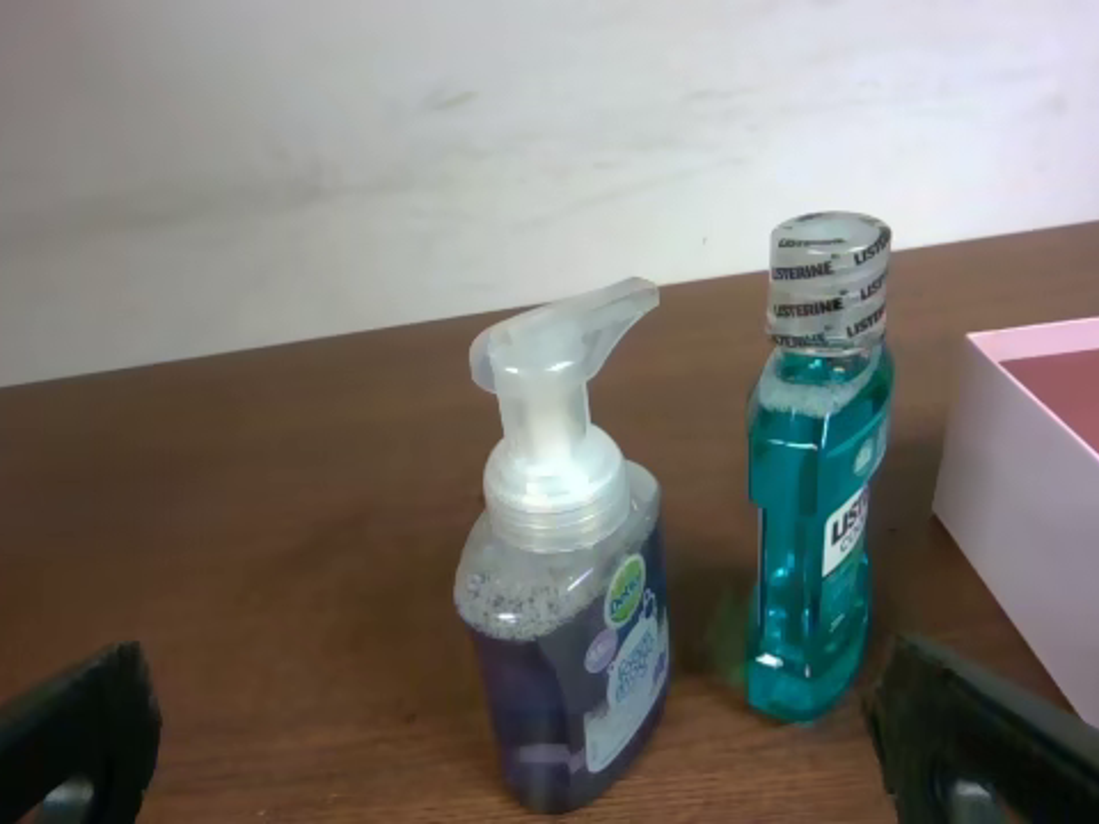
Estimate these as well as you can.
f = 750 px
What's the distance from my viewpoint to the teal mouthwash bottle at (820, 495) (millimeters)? Roughly 211 mm.
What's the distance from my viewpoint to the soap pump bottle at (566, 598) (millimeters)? Roughly 203 mm.
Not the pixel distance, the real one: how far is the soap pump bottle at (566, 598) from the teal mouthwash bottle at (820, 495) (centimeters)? Roughly 7.8 cm.
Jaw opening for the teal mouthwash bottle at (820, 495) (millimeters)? Roughly 37 mm.
